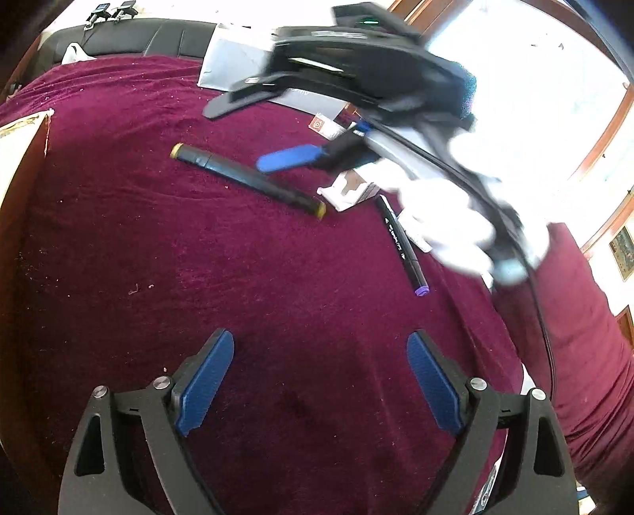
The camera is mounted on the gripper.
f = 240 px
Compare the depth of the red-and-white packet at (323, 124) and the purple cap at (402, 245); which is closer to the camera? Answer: the purple cap
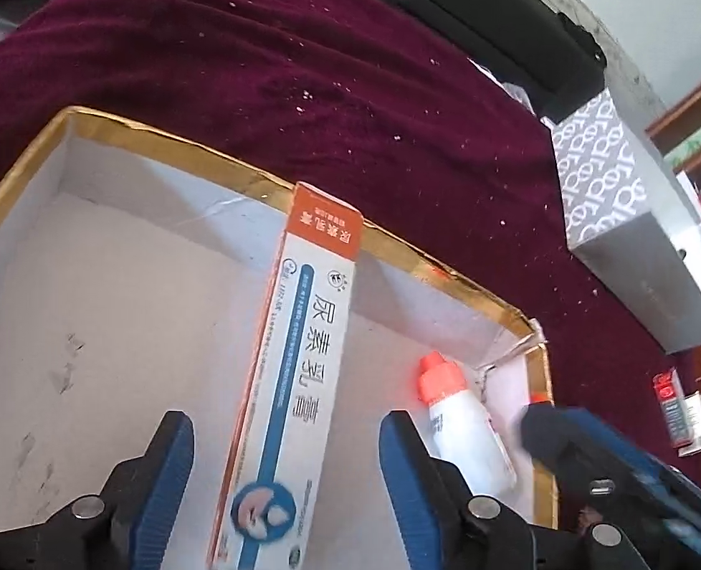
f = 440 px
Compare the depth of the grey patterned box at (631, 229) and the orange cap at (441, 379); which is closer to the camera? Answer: the orange cap
